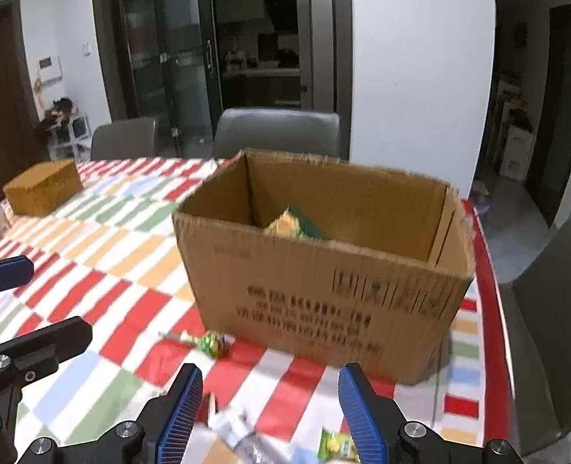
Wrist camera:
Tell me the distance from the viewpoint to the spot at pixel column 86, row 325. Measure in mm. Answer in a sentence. The z-distance from the camera to the spot at pixel column 86, row 325 is 109 mm.
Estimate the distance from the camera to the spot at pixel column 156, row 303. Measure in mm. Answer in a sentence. The camera sees the spot at pixel column 156, row 303 at a depth of 354 mm.
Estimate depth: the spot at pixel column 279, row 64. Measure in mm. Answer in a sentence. The estimated depth of the spot at pixel column 279, row 64 from the camera is 3342 mm.
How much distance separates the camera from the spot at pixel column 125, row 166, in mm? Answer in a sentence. The camera is separated from the spot at pixel column 125, row 166 by 820 mm.
